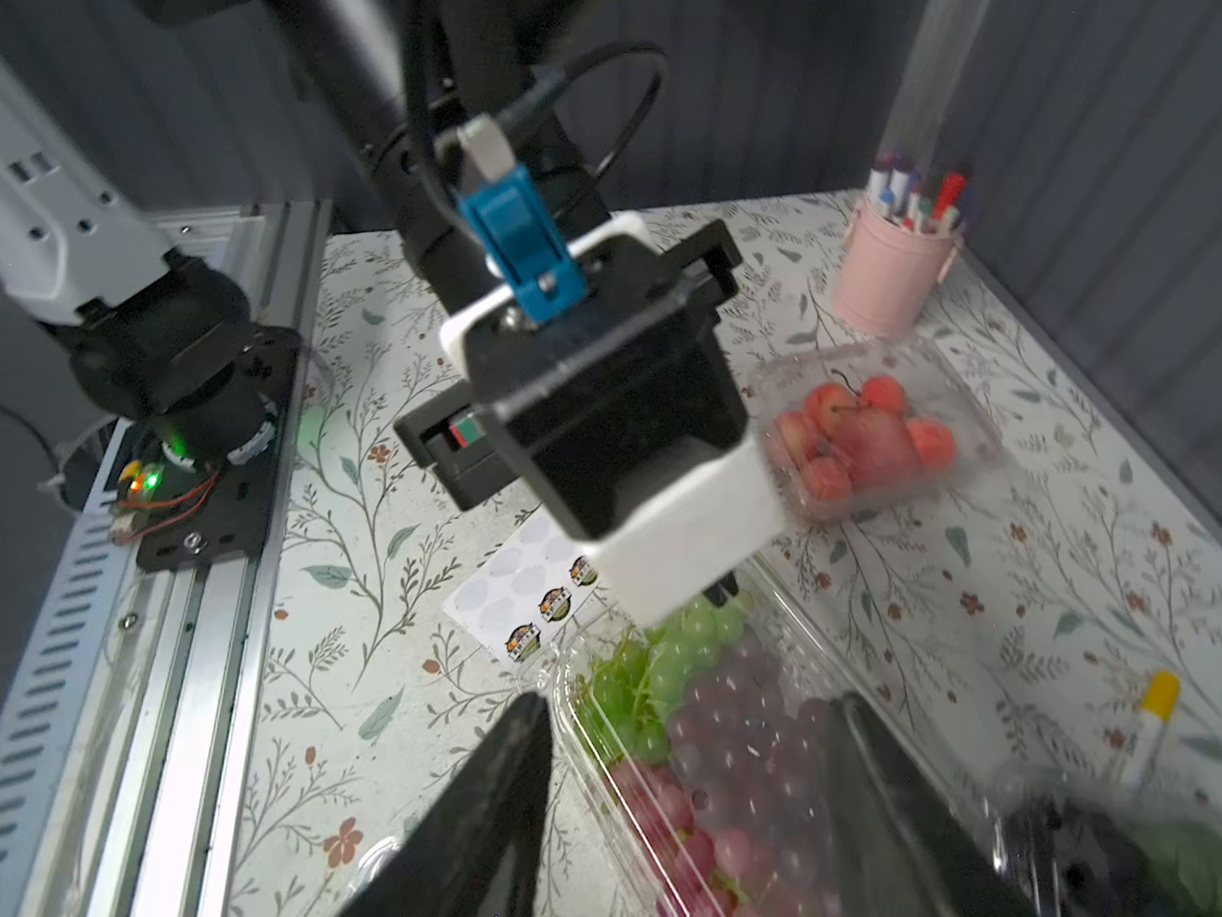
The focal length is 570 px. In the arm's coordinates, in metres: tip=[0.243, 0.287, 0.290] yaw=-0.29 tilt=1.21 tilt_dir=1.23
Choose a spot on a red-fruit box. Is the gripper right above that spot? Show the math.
Red-fruit box: at (867, 432)
Going straight down, the gripper lands at: (633, 881)
Gap right in the image ≈ 0.154 m
Gap up in the image ≈ 0.250 m
Image right, in the arm's axes = (cos(yaw), sin(yaw)) = (cos(-0.29), sin(-0.29)) = (0.958, -0.286)
Image up, in the arm's axes = (-sin(yaw), cos(yaw)) = (0.286, 0.958)
Move = gap right × image right + gap up × image up = 0.154 × (0.958, -0.286) + 0.250 × (0.286, 0.958) = (0.219, 0.195) m
Goal = tip + move = (0.243, 0.287) + (0.219, 0.195) = (0.462, 0.482) m
Distance to move = √(0.219² + 0.195²) = 0.293 m
Lined up (within 0.02 m)? 0.293 ≥ 0.02, so no
